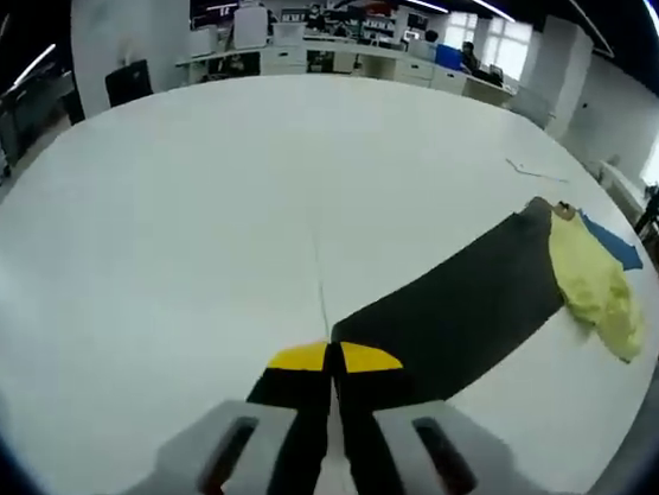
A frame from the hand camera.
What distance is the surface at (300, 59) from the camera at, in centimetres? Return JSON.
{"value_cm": 156.6}

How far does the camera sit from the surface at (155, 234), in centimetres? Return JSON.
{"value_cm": 22.9}

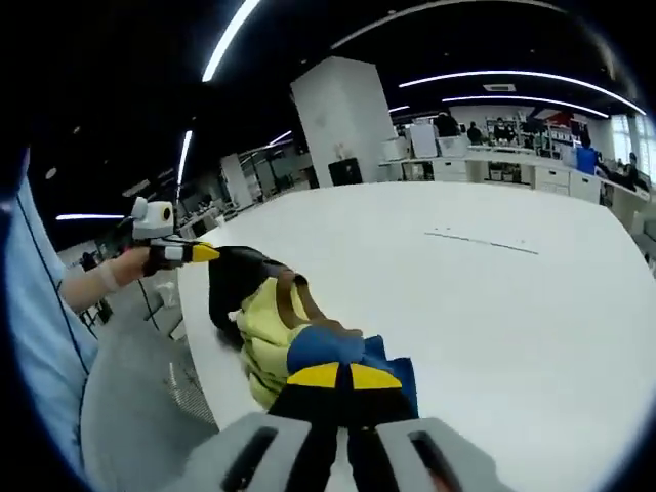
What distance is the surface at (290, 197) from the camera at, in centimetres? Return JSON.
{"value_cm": 163.8}

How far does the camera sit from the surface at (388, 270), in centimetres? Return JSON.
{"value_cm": 40.8}

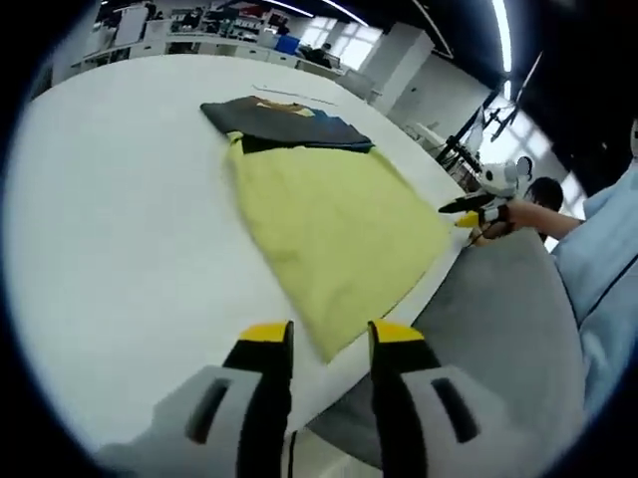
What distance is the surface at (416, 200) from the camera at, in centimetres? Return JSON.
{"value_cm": 37.2}

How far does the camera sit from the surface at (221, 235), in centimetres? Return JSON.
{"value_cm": 15.4}

